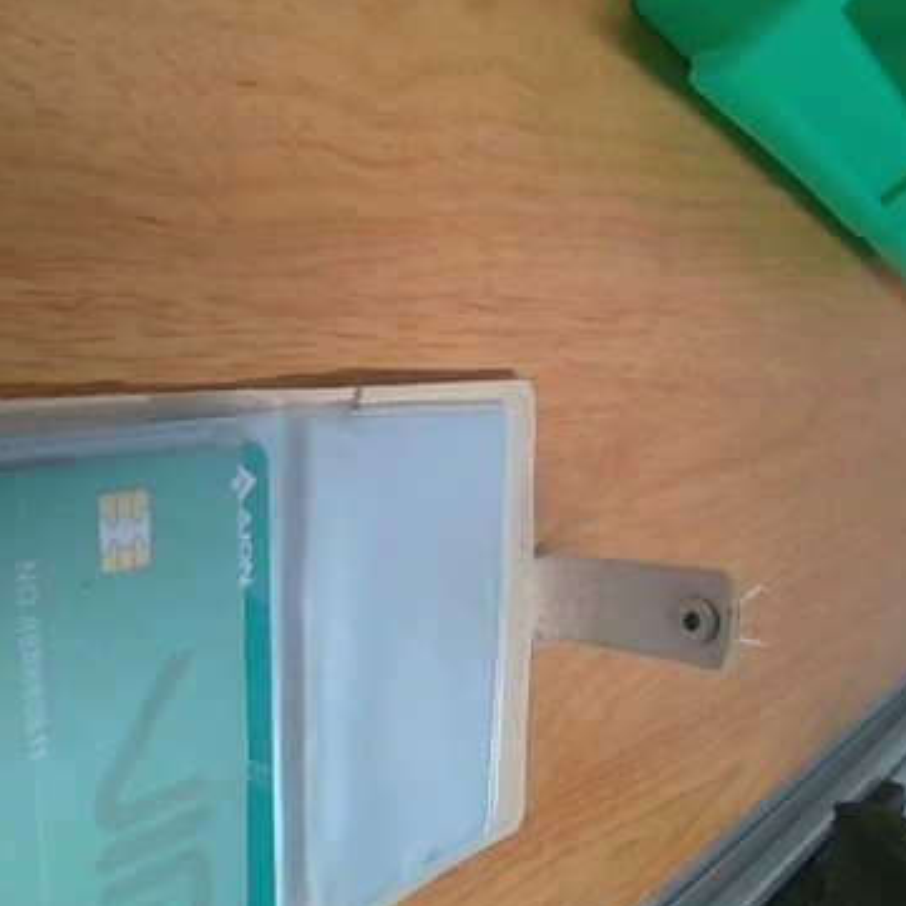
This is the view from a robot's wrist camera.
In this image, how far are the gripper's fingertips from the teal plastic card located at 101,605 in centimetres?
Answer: 6 centimetres.
